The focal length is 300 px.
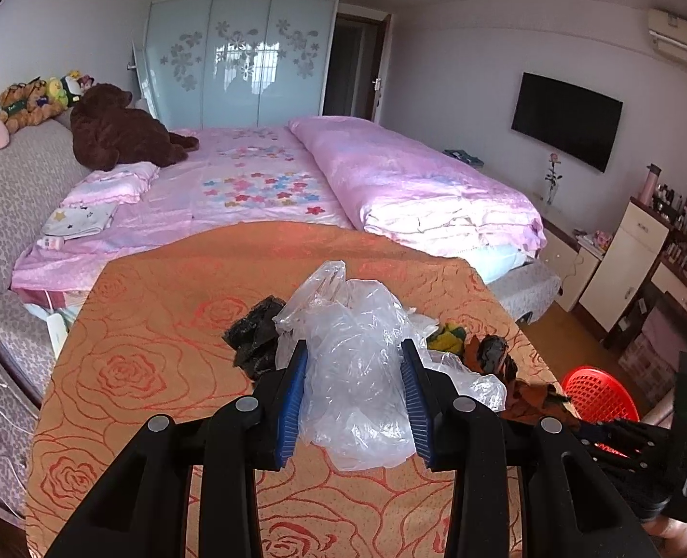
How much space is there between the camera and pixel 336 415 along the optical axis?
10.8 cm

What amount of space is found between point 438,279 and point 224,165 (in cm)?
113.6

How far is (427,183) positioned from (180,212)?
0.781 m

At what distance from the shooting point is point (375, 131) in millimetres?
1650

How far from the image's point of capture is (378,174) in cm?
87.1

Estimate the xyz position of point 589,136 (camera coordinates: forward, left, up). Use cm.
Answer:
(128.5, -161.8, 94.6)

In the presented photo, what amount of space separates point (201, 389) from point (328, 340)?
192 millimetres

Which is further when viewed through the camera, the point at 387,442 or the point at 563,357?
the point at 563,357

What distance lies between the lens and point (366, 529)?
165 millimetres

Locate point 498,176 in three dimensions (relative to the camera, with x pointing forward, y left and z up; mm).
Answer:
(2125, -1279, 852)

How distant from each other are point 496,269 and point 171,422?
1.120m

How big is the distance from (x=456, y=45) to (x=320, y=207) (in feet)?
9.379

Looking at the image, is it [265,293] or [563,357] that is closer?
[265,293]

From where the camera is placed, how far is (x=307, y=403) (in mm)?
109

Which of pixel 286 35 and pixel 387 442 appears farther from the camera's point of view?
pixel 286 35

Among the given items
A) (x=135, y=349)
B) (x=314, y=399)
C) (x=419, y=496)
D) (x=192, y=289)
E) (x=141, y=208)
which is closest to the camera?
(x=314, y=399)

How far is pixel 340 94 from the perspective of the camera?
3.405 m

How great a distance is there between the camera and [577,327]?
1.299 m

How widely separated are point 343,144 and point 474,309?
103.9 cm

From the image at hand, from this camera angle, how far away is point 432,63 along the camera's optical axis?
8.768 feet

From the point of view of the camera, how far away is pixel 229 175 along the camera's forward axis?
43.49 inches

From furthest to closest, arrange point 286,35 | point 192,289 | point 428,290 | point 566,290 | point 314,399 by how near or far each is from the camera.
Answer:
point 286,35 > point 566,290 > point 428,290 > point 192,289 > point 314,399

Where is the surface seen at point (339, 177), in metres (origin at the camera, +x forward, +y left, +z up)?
(0.936, 0.013, 0.333)
